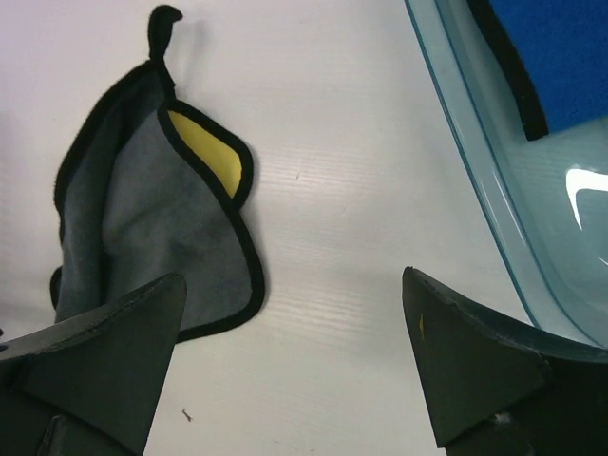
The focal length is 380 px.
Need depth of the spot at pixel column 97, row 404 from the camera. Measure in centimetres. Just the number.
8.6
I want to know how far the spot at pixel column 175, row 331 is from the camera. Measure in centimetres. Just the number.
13.7
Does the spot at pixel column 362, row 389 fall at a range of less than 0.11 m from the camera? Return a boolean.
False
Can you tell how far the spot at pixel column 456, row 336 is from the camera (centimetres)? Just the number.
9.6
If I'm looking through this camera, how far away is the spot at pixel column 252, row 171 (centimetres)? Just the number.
28.2
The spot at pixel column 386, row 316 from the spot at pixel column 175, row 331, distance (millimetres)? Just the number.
161
